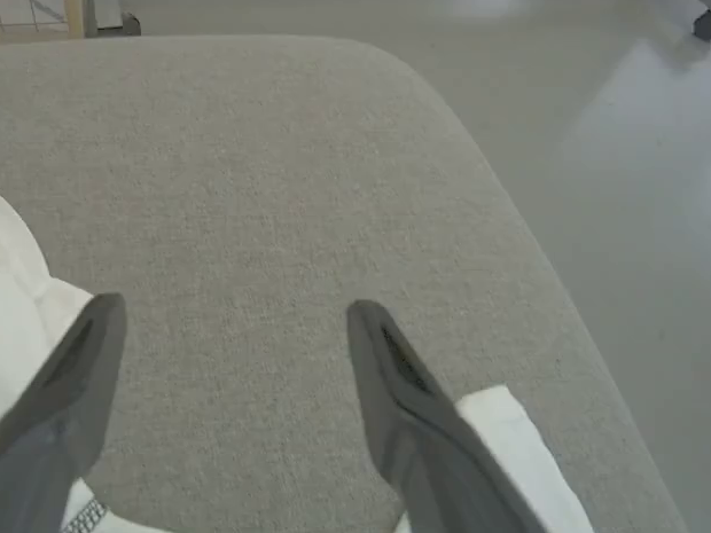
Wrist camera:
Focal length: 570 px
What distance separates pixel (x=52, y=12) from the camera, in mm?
745
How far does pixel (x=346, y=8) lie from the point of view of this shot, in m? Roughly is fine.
1.14
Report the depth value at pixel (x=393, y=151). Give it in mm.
361
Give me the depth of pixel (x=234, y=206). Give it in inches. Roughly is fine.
11
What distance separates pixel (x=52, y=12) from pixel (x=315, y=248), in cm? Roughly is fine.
72
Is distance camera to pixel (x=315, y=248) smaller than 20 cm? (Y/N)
N
